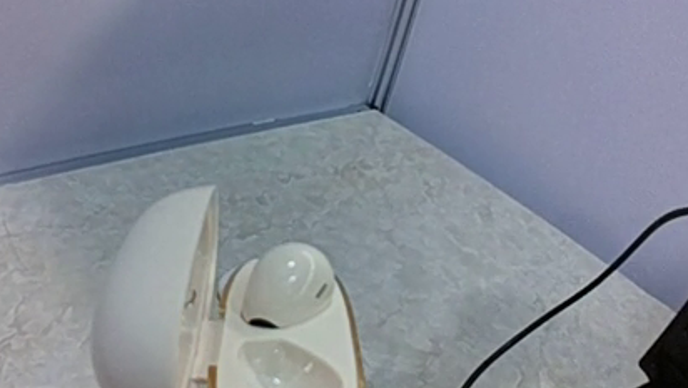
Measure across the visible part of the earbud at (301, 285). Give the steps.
Real span ≈ 1.4 cm
Edges: (247, 285), (334, 285)
Span in the image = 334 - 247 = 87 px
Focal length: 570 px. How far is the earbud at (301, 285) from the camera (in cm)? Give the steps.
Depth = focal length × real span / span in the image = 570 × 1.4 / 87 = 9.2 cm
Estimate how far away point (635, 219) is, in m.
0.749
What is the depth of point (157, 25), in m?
0.671
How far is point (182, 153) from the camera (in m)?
0.740
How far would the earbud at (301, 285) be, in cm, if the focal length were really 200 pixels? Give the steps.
Depth = focal length × real span / span in the image = 200 × 1.4 / 87 = 3.2 cm
